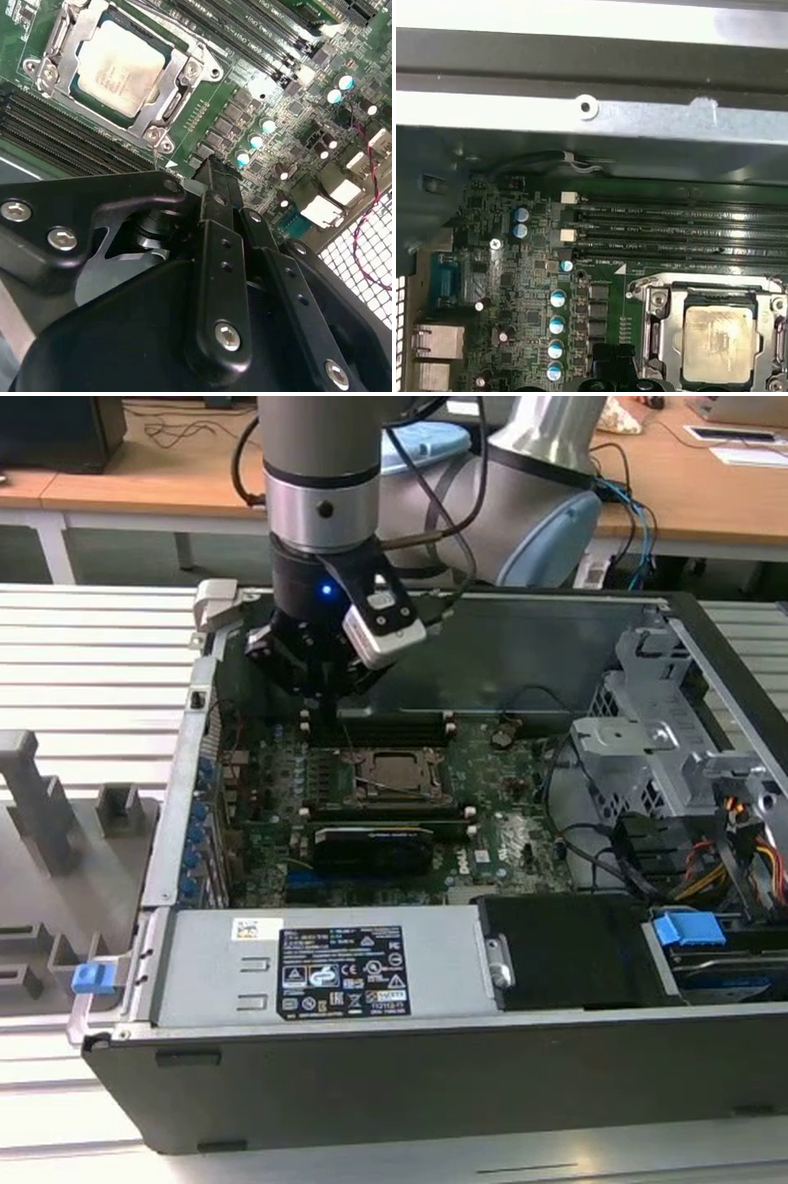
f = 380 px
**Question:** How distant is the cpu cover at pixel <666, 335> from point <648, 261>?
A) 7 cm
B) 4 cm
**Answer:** B

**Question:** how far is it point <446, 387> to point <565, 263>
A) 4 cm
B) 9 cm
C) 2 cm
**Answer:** B

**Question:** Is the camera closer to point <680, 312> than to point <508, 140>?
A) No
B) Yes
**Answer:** A

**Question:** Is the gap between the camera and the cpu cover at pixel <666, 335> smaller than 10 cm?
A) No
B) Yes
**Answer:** A

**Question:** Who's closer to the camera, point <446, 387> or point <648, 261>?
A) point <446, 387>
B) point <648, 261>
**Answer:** A

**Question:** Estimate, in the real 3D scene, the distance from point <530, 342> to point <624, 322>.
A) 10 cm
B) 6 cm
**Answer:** B

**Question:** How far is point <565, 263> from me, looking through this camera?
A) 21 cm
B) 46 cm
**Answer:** A

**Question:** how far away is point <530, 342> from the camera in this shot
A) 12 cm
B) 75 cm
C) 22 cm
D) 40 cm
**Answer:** C

